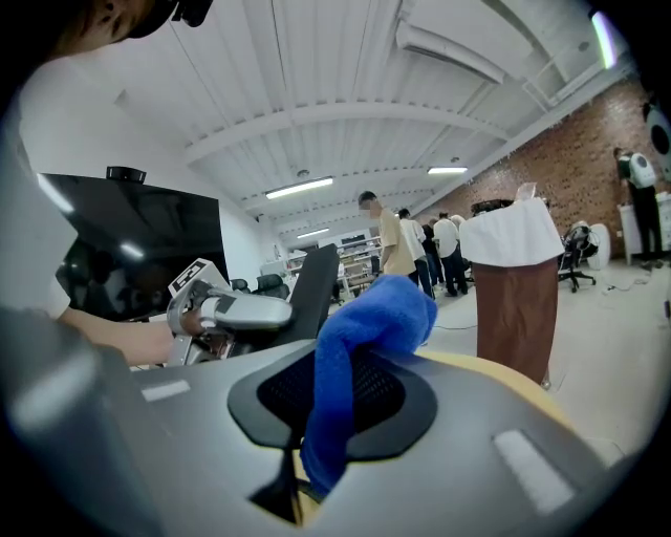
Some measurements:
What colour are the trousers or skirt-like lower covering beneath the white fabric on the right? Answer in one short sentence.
It is brown.

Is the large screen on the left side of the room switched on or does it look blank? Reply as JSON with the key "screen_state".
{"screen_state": "blank"}

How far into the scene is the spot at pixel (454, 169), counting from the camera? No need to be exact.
Approx. 2.8 m

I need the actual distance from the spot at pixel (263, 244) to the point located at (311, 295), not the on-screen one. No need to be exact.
Approx. 4.3 m

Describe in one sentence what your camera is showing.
A fisheye view of a bright workshop-like room shows a blue cloth in front of the camera, a person's arm holding a grey and white device, a large dark screen, and several people standing in the background.

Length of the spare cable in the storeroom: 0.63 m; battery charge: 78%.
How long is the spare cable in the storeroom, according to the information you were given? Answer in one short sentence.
The spare cable is 0.63 m long.

